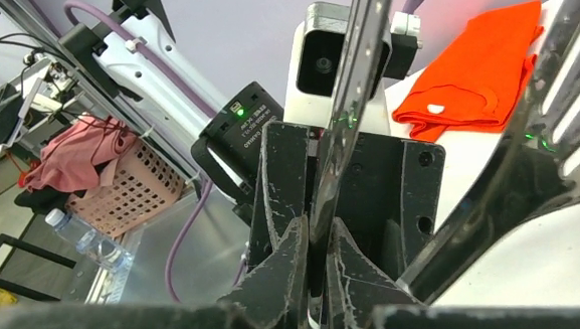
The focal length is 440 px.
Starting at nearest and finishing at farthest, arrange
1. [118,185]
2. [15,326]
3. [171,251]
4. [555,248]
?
[15,326], [555,248], [171,251], [118,185]

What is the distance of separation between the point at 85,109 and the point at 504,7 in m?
0.82

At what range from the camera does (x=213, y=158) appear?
0.30m

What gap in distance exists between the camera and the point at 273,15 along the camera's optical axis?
2.606 feet

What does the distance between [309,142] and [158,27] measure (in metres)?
0.24

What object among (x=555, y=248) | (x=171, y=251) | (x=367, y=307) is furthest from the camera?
(x=171, y=251)

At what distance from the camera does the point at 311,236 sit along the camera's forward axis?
0.13 metres

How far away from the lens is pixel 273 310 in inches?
2.86

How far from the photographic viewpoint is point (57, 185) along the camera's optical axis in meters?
0.94

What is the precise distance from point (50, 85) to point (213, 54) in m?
0.30

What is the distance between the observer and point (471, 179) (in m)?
0.56

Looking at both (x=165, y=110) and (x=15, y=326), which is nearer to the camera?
(x=15, y=326)

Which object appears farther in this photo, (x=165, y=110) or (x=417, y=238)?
(x=165, y=110)

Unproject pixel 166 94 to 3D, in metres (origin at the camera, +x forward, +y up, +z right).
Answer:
(0.374, 0.059, -0.103)

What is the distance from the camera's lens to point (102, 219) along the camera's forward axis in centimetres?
102.3

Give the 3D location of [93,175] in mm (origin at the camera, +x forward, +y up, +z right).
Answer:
(917, -23, -398)

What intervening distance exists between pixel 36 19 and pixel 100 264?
1.654 feet

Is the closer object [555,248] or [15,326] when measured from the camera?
[15,326]

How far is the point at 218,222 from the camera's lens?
33.91 inches

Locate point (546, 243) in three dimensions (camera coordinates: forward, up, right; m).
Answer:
(0.443, -0.085, 0.276)

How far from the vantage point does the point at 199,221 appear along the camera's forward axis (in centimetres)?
90.8

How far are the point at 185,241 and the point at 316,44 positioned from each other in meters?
0.75

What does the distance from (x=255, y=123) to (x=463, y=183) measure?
0.38 meters
